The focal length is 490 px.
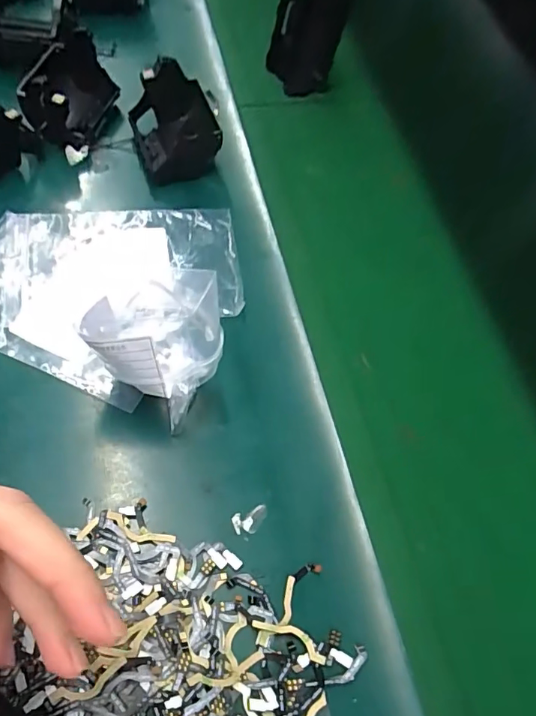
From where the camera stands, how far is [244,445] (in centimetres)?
27.2

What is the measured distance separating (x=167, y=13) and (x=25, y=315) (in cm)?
35.7

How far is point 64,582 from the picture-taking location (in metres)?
0.112

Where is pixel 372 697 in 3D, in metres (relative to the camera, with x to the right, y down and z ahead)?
(0.050, 0.156, 0.199)

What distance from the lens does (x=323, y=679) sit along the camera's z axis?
0.198 meters

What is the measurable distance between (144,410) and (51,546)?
0.159m

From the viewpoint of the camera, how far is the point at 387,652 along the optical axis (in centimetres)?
21.3

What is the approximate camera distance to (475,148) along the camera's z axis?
0.644 meters

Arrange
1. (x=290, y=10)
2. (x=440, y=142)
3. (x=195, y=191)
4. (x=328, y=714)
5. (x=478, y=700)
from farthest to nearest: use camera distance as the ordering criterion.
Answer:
(x=440, y=142) → (x=290, y=10) → (x=195, y=191) → (x=478, y=700) → (x=328, y=714)

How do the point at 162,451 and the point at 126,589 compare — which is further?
the point at 162,451

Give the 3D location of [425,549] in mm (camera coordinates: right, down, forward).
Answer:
(87, 113, 276)

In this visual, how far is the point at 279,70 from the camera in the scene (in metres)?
0.529

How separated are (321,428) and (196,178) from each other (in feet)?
0.720

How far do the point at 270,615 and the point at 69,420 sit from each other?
0.154 meters

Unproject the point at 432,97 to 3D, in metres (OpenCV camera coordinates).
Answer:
(0.148, -0.230, 0.644)

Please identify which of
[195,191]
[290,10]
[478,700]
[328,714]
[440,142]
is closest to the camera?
[328,714]

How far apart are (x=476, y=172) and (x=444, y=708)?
0.553 metres

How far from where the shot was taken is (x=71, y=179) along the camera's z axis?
1.304 feet

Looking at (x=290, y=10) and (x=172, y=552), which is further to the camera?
(x=290, y=10)

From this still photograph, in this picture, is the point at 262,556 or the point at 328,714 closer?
the point at 328,714

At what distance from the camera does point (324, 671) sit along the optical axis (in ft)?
0.659

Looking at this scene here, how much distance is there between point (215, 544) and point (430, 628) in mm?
124

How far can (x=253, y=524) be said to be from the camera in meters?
0.244
